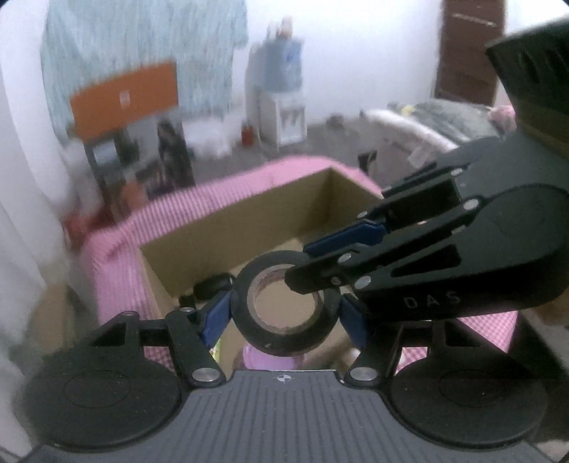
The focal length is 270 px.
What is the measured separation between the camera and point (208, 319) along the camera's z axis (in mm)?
116

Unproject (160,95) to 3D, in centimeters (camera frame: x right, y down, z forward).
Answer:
(-47.8, -53.3, 84.4)

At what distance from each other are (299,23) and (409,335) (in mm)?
1994

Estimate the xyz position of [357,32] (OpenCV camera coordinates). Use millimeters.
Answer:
(574, -1602, 1616)

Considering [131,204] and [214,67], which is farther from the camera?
[214,67]

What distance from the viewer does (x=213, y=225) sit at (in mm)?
325

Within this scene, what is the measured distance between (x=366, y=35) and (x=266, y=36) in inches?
35.04

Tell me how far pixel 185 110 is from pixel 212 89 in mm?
223

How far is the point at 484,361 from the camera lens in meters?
0.05

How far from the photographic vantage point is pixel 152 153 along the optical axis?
0.97 metres

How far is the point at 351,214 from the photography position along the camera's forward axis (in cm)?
39.0

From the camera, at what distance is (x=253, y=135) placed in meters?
1.71

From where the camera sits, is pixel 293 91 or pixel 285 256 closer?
pixel 285 256

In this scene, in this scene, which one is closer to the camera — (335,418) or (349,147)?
(335,418)

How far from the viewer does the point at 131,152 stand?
90.7cm

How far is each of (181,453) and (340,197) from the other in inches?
15.28

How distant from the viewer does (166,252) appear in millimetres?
304

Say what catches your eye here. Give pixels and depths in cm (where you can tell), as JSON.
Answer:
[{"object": "open cardboard box", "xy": [249, 235], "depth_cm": 36.8}, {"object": "water dispenser", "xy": [277, 96]}, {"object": "black tape roll", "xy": [285, 335], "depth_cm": 13.4}]
